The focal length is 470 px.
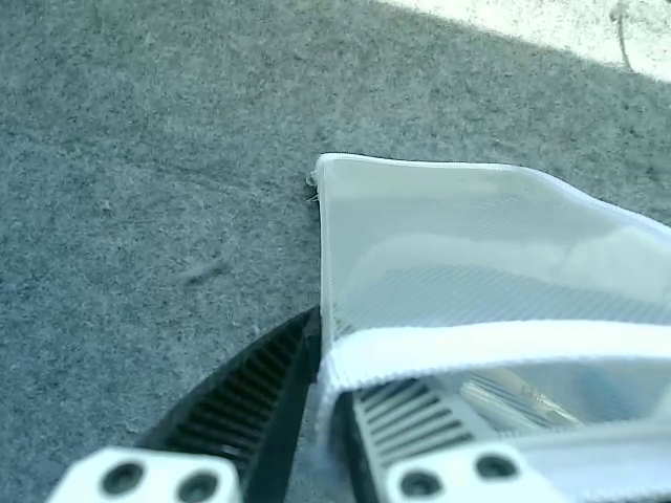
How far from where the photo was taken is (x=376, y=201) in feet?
0.906

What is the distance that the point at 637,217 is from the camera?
0.286 metres

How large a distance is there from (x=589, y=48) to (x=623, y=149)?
0.229 ft

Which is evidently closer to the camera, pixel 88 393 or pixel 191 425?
pixel 191 425

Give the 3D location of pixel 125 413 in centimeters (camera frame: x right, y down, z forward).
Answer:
(-12.1, 9.3, 27.4)

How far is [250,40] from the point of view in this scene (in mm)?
309

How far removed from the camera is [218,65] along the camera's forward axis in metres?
0.307

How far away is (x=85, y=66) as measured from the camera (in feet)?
1.008

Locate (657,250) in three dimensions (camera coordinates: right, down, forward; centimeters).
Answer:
(18.1, 0.0, 26.6)

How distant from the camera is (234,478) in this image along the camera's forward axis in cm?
7.2

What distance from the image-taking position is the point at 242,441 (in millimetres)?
85

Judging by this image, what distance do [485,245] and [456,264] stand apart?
1.03 inches

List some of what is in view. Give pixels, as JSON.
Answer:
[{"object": "mesh pouch", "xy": [461, 252]}]

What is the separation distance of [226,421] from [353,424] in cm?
2.4

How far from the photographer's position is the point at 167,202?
0.293 meters

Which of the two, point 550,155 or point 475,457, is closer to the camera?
point 475,457

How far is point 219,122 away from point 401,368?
0.244 metres

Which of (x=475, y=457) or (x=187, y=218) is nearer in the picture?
(x=475, y=457)
